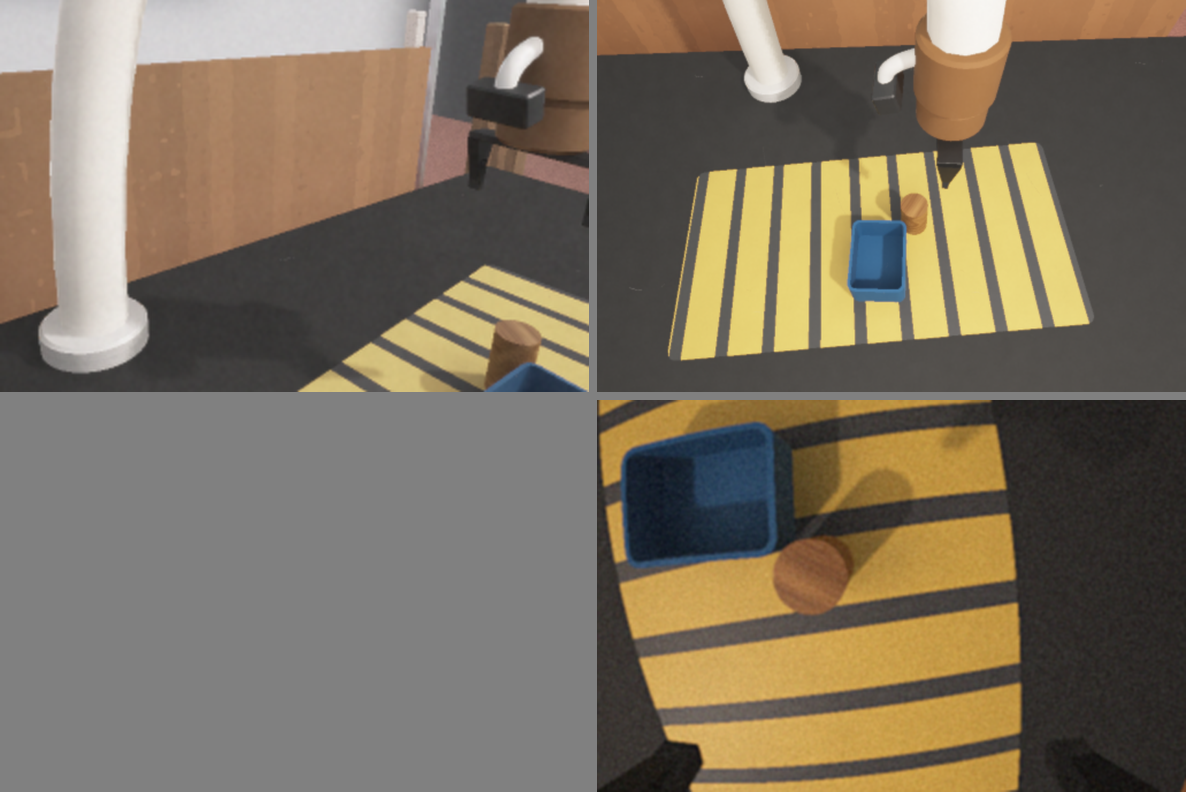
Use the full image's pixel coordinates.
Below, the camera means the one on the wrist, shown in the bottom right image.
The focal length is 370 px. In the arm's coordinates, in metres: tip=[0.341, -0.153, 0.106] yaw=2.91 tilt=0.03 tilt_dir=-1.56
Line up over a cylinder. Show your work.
Cylinder: at (812, 573)
Spot straight below the gripper: (874, 618)
Error right in the picture: about -0.027 m
Error up in the picture: about 0.033 m
Picture right, in the arm's axes = (cos(yaw), sin(yaw)) = (cos(2.91), sin(2.91)) = (-0.973, 0.230)
Picture up, in the arm's axes = (-sin(yaw), cos(yaw)) = (-0.230, -0.973)
Move = error right * picture right + error up * picture up = -0.027 * (-0.973, 0.230) + 0.033 * (-0.230, -0.973) = (0.019, -0.038) m
New position = tip + move = (0.341, -0.153) + (0.019, -0.038) = (0.360, -0.191) m
Length of the move = sqrt(0.019^2 + (-0.038)^2) = 0.042 m
Already lined up (within 0.02 m)? 0.042 >= 0.02, so no
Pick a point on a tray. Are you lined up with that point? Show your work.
Tray: at (708, 496)
Spot straight below the gripper: (874, 618)
Error right in the picture: about -0.100 m
Error up in the picture: about 0.076 m
Picture right, in the arm's axes = (cos(yaw), sin(yaw)) = (cos(2.91), sin(2.91)) = (-0.973, 0.230)
Picture up, in the arm's axes = (-sin(yaw), cos(yaw)) = (-0.230, -0.973)
Move = error right * picture right + error up * picture up = -0.100 * (-0.973, 0.230) + 0.076 * (-0.230, -0.973) = (0.080, -0.097) m
New position = tip + move = (0.341, -0.153) + (0.080, -0.097) = (0.421, -0.250) m
Length of the move = sqrt(0.080^2 + (-0.097)^2) = 0.126 m
Lined up (within 0.02 m)? 0.126 >= 0.02, so no
